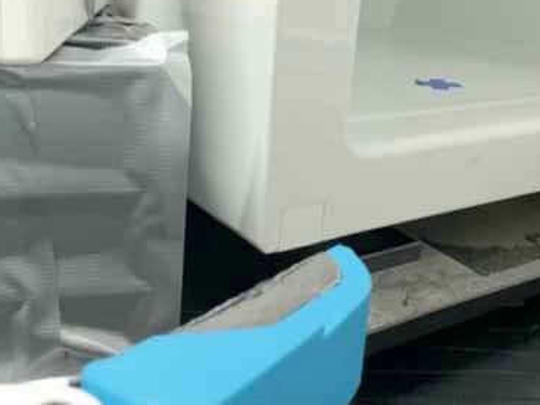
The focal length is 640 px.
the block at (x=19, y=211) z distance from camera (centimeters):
19.3
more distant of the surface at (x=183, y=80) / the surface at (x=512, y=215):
surface at (x=512, y=215)
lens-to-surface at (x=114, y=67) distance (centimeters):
18.1
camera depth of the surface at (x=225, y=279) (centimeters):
28.2
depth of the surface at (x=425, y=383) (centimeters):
22.6
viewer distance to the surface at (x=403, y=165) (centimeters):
24.4
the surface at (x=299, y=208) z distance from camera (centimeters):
22.4
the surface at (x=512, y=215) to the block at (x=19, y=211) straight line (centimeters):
23.6
